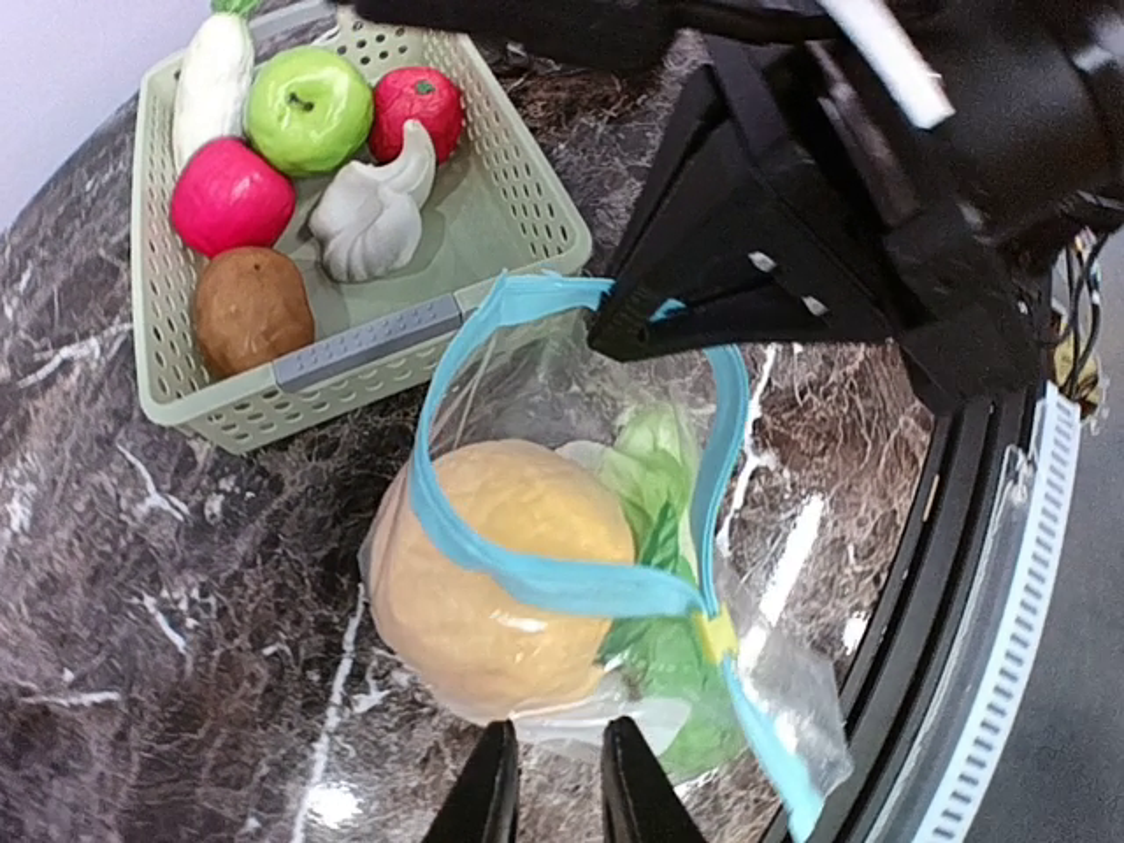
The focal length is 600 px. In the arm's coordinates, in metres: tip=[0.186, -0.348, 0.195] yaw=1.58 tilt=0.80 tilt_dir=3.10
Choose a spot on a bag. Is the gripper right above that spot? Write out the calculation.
Bag: pixel (545, 580)
Where the gripper would land: (551, 715)
Offset right in the picture ≈ -0.002 m
Offset up in the picture ≈ 0.032 m
Picture right, in the arm's axes = (cos(yaw), sin(yaw)) = (cos(1.58), sin(1.58)) = (-0.009, 1.000)
Picture up, in the arm's axes = (-sin(yaw), cos(yaw)) = (-1.000, -0.009)
Move = offset right · picture right + offset up · picture up = -0.002 · (-0.009, 1.000) + 0.032 · (-1.000, -0.009) = (-0.032, -0.002) m
Goal = tip + move = (0.186, -0.348) + (-0.032, -0.002) = (0.154, -0.350) m
Distance to move = √((-0.032)² + (-0.002)²) = 0.032 m
Lined up (within 0.02 m)? 0.032 ≥ 0.02, so no
